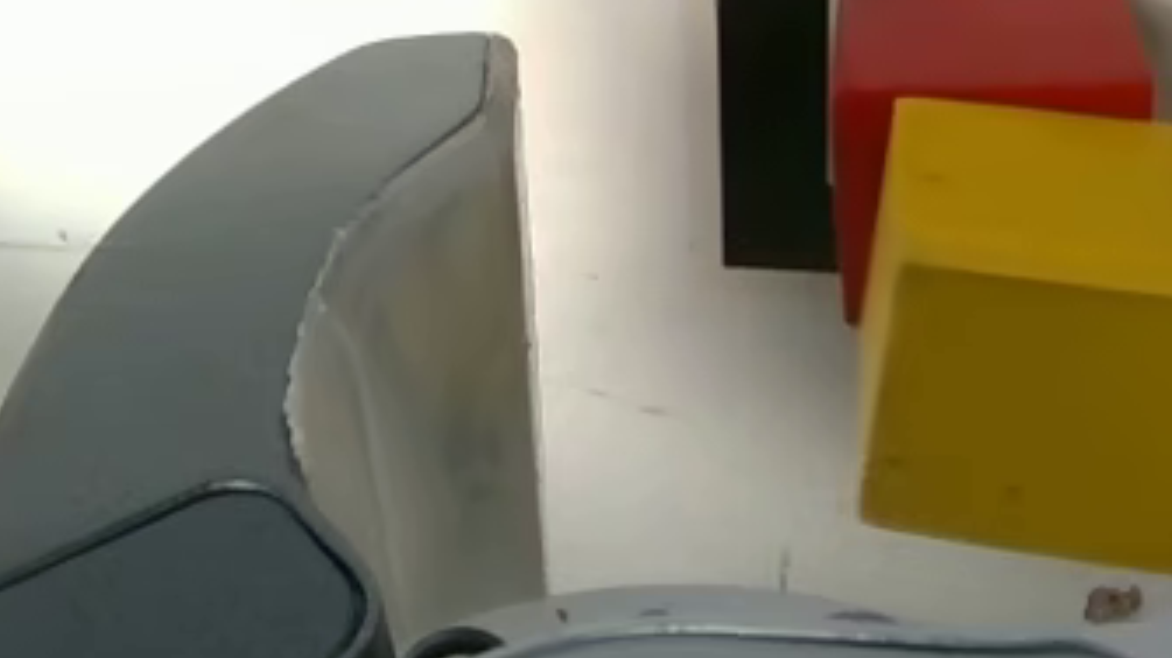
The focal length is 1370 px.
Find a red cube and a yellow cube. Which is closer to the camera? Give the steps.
Red cube: pixel (991, 43), depth ≈ 18.9 cm
Yellow cube: pixel (1072, 330), depth ≈ 15.0 cm
Depths: 15.0 < 18.9
Closer: yellow cube
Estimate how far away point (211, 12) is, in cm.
24.6
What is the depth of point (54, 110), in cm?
26.6
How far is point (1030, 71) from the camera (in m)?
0.18
